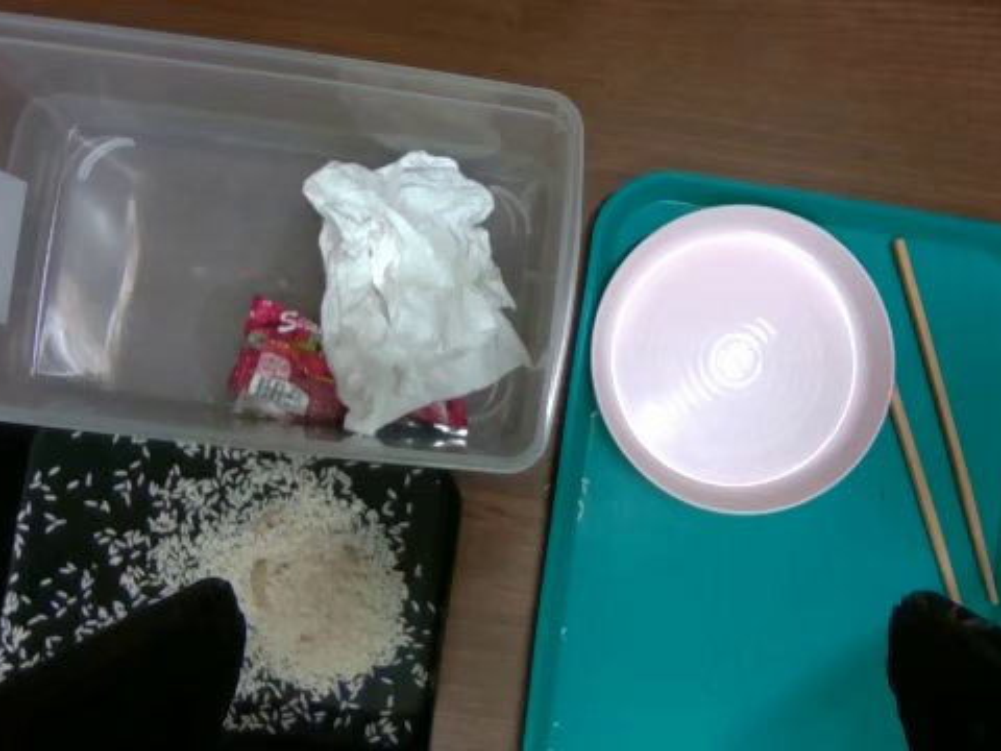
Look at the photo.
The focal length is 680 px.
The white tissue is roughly 9.7 centimetres across.
